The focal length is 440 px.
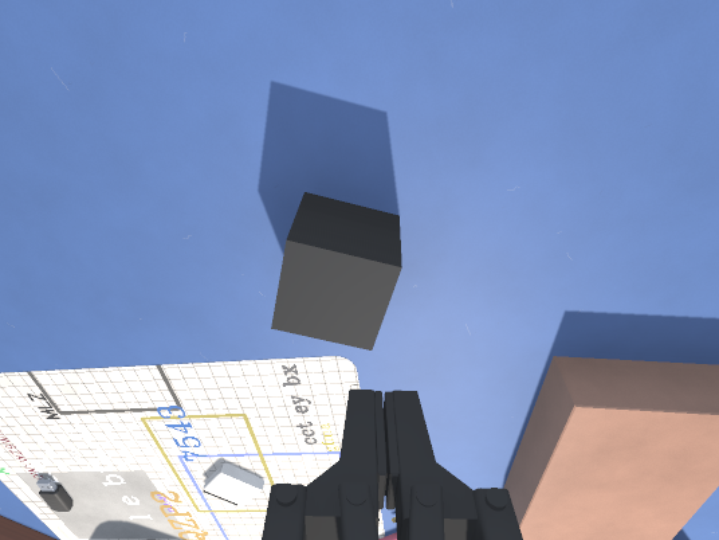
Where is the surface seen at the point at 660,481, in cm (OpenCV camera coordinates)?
(19.1, 13.4, 27.8)

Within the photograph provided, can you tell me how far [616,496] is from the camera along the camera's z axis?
28.9 cm

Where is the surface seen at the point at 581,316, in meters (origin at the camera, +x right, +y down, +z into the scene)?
(0.130, 0.028, 0.261)

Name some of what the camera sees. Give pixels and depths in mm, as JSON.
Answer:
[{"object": "cube", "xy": [338, 272], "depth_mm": 193}, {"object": "plug", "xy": [234, 485], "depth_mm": 360}, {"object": "box", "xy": [629, 450], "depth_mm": 263}]

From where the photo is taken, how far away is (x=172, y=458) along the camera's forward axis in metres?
0.36

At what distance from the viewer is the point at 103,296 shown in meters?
0.27

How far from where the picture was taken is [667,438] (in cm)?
25.5

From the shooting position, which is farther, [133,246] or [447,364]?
[447,364]

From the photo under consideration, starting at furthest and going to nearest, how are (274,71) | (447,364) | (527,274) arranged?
(447,364) → (527,274) → (274,71)

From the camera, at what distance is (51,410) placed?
0.33m

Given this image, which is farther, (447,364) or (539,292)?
(447,364)

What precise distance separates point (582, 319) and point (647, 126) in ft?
0.36

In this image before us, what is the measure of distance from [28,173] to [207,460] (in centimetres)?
24.7

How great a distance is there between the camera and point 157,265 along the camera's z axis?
257mm

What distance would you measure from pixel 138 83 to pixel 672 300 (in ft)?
0.98

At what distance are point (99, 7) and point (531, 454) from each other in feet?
1.14

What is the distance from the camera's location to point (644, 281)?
0.25 metres

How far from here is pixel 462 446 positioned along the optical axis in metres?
0.33
